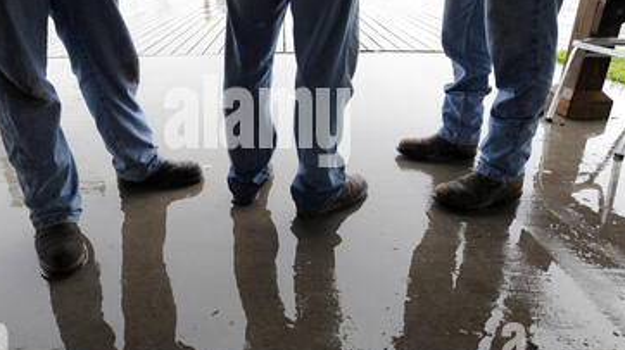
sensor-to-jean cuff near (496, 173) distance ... 1.6 m.
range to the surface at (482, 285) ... 1.3 m.
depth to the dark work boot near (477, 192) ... 1.6 m.
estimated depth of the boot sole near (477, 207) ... 1.6 m.
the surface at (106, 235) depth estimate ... 1.5 m.
